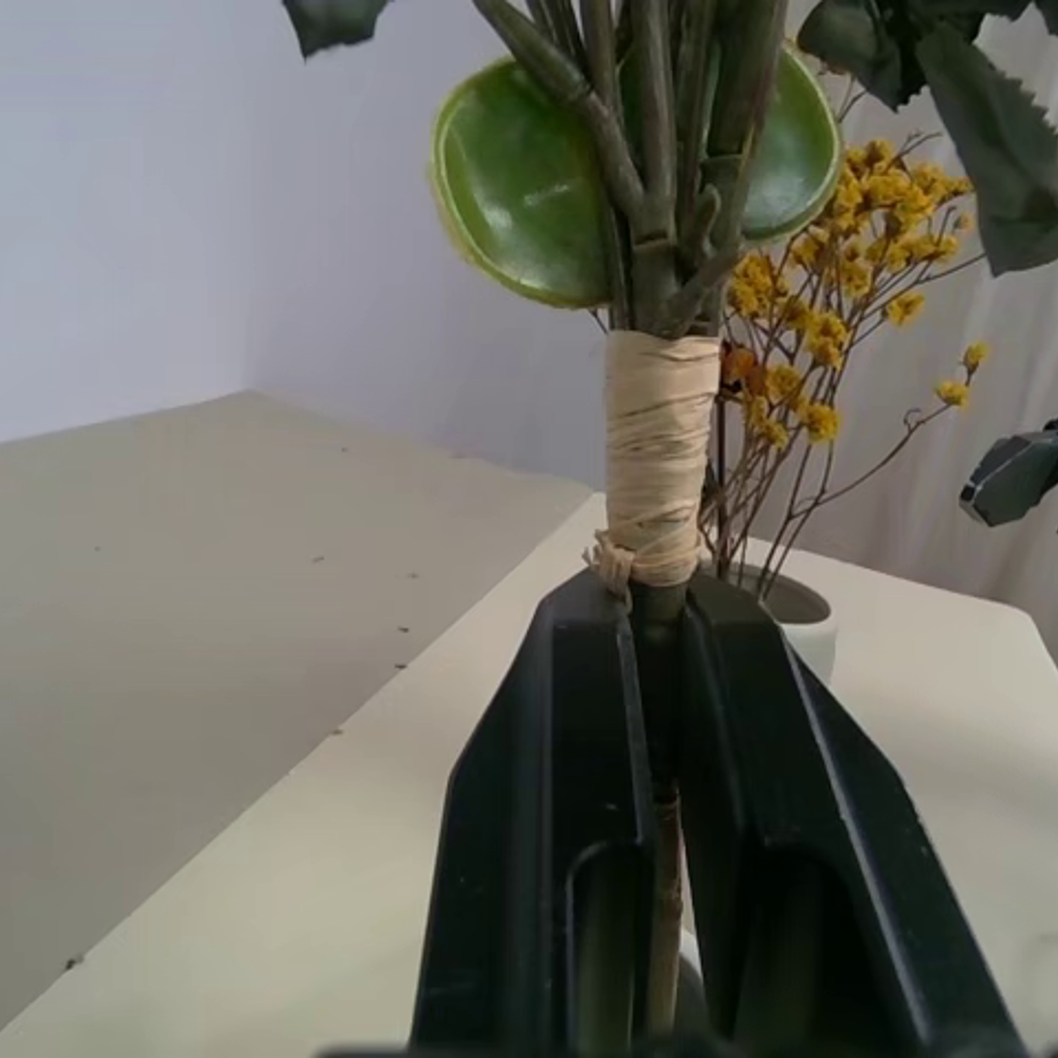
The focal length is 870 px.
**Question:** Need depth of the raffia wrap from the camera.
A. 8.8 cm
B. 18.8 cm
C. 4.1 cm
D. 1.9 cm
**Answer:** A

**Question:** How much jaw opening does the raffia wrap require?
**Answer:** 1.0 cm.

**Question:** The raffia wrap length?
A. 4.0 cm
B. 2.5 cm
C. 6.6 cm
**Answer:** B

